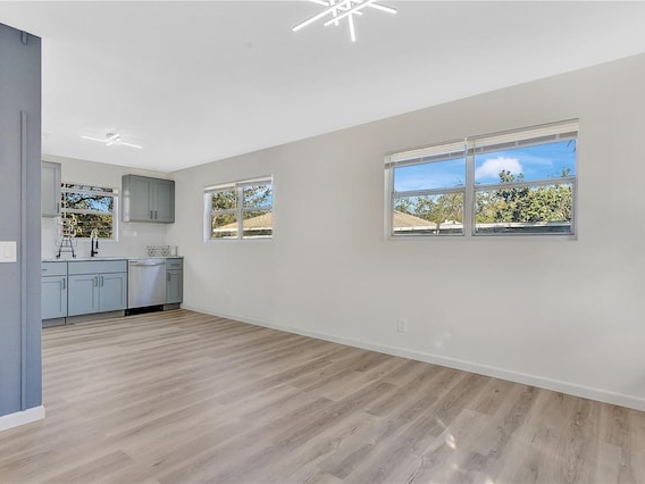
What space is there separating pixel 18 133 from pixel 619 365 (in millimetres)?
4331

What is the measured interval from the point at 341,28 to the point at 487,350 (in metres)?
2.81

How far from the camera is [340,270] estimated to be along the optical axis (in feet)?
14.0

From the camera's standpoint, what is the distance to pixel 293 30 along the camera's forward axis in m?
2.15

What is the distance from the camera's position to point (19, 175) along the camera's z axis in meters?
2.27

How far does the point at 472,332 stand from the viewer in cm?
328

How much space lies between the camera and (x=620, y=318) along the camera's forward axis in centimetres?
261

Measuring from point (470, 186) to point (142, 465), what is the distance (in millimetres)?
3222

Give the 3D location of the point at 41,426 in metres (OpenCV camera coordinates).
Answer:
(-1.73, 1.14, 2.25)

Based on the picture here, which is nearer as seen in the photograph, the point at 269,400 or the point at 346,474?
the point at 346,474

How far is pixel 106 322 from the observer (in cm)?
530

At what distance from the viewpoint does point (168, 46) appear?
2474mm

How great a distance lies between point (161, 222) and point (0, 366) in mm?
4652

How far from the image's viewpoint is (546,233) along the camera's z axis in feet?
9.83

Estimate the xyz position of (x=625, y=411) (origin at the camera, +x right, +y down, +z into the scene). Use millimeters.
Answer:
(2089, 1171, 2504)

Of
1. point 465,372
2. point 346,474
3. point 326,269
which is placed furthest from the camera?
point 326,269

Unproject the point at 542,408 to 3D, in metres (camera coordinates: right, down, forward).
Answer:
(1.55, 1.17, 2.56)

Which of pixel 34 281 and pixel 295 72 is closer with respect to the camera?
pixel 34 281

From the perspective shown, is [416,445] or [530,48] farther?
[530,48]

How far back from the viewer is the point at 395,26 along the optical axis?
2.26m

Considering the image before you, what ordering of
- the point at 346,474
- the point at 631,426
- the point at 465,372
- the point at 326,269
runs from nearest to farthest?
the point at 346,474 < the point at 631,426 < the point at 465,372 < the point at 326,269

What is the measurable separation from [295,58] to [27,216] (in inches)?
81.2

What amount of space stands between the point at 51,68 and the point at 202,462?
300 centimetres
